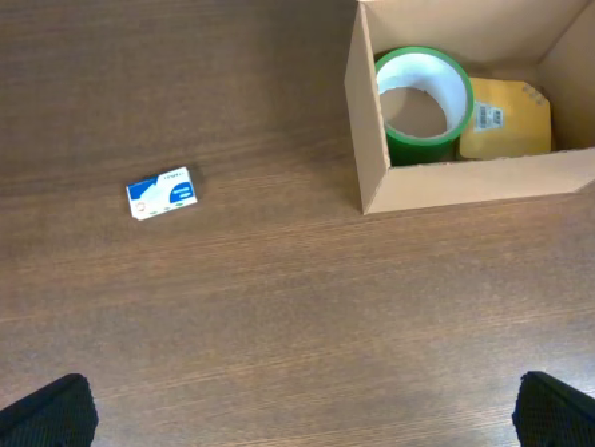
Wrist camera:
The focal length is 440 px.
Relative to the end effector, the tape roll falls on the right.
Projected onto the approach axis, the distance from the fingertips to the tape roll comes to 33 cm.
